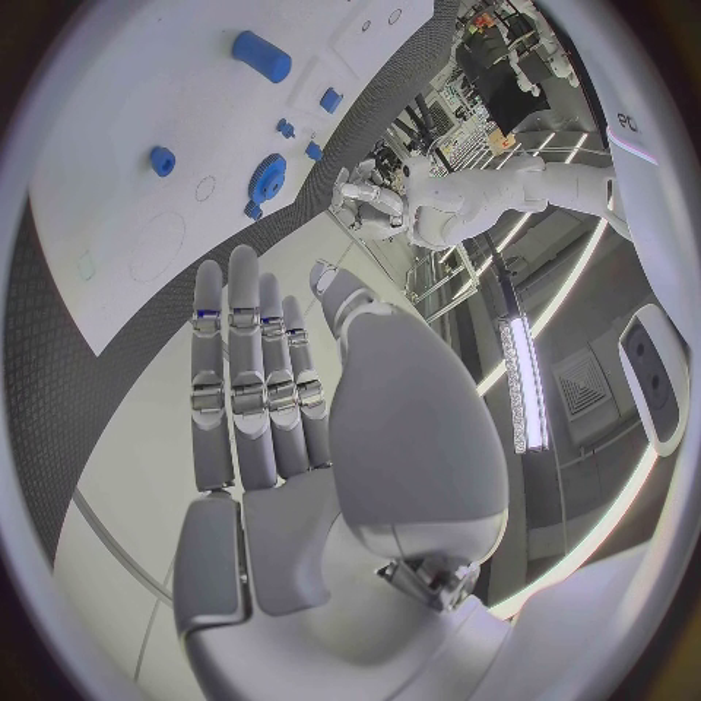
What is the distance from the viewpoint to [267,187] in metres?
0.215

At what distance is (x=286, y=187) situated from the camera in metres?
0.310

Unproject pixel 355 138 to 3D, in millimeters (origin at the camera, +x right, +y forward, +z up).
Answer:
(28, 382, 424)

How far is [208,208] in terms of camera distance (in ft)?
0.546

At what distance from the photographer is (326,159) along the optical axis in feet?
1.187

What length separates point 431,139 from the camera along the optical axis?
0.565 meters

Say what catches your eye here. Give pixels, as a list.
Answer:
- board (132, 104)

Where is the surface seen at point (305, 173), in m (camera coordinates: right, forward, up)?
(-0.076, 0.329, 0.284)

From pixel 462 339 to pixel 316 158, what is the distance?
3.018 m

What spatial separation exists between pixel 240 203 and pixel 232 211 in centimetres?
1.3

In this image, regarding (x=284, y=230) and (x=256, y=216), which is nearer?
(x=256, y=216)

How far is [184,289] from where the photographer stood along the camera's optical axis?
0.230 m

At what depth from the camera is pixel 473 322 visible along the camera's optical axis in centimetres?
275.9

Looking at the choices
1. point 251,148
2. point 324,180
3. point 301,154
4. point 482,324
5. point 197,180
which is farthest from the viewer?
point 482,324

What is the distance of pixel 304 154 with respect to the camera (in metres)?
0.265

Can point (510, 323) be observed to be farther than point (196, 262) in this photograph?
Yes

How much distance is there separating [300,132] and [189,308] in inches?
11.26

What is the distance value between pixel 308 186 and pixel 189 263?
1.054 ft
